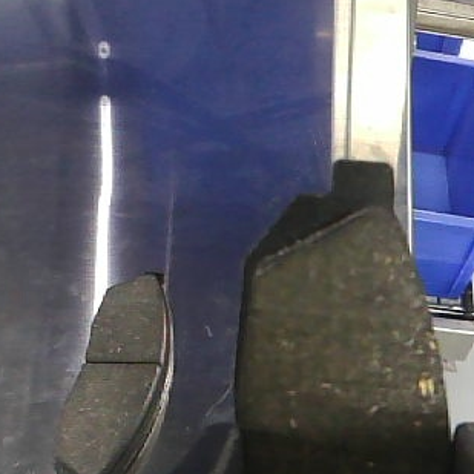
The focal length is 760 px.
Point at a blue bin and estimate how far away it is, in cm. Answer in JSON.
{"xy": [462, 189], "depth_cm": 123.1}
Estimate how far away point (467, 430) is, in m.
0.114
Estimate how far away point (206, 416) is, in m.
0.322
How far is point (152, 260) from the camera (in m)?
0.375
